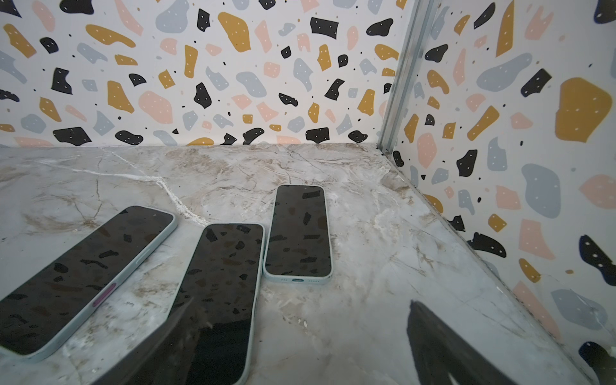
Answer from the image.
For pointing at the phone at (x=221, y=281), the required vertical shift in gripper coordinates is down.
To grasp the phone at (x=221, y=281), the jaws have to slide left.
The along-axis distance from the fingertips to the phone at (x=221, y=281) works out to 8.8 centimeters.
